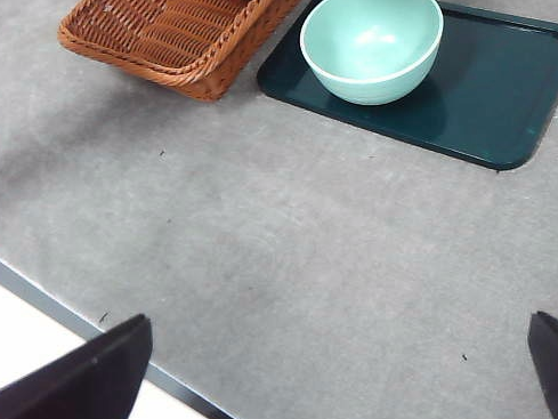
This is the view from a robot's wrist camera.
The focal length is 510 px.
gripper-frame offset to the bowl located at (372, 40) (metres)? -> 0.030 m to the right; 0.042 m up; 0.401 m forward
